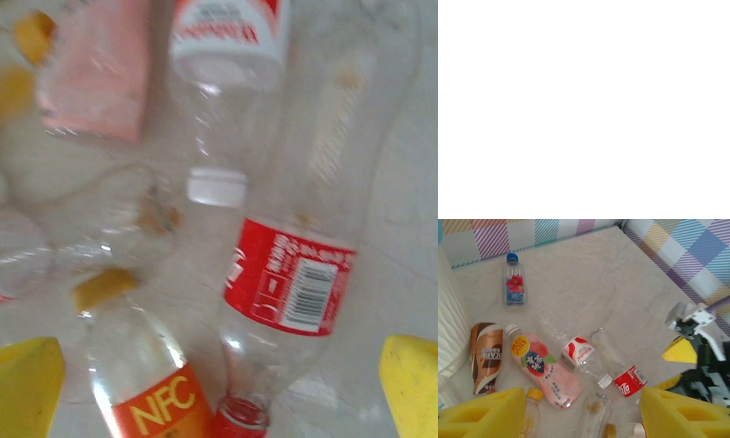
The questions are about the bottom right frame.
### From the image, estimate how long the pink bottle seen at column 545, row 374 really is.
Options: 89 cm | 43 cm | 10 cm | 20 cm
20 cm

### For this image, determine the depth of the pink bottle seen at column 545, row 374.
Options: 34 cm | 54 cm | 22 cm
34 cm

### Not the length, the width: how wide is the pink bottle seen at column 545, row 374?
Options: 2 cm | 6 cm | 4 cm | 1 cm
6 cm

